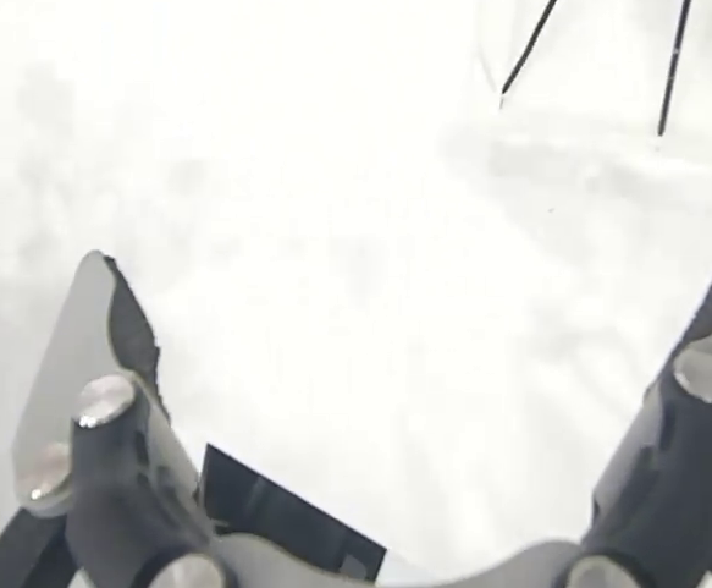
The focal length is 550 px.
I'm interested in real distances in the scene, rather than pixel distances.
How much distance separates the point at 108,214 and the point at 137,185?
0.114 feet

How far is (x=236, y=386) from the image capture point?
13.96 inches

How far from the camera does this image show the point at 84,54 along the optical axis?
314mm

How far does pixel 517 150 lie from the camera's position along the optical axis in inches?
8.41

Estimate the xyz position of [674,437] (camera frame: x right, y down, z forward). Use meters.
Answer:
(0.045, 0.020, 0.073)

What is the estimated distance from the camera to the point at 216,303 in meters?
0.338

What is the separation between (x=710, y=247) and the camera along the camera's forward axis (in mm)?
187

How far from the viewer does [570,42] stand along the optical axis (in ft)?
0.612

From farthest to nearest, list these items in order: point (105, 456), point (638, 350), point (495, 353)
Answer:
1. point (495, 353)
2. point (638, 350)
3. point (105, 456)

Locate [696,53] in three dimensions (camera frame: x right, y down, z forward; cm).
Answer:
(12.0, -8.5, 16.5)

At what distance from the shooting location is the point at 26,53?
335 mm

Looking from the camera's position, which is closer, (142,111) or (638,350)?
(638,350)

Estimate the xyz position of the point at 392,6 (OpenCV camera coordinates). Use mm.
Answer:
(16, -123, 218)

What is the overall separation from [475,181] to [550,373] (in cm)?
9.2

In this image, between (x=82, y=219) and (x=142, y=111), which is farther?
(x=82, y=219)

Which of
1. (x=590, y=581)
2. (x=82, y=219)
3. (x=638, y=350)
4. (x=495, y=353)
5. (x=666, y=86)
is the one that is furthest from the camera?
(x=82, y=219)

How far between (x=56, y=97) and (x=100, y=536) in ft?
1.082

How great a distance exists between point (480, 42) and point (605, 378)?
0.152m

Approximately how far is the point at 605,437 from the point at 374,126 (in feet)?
0.568

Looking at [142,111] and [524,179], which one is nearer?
[524,179]

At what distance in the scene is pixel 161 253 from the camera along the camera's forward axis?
1.131 feet

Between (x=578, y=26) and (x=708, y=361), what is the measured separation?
0.158 m

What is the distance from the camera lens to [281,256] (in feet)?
0.987
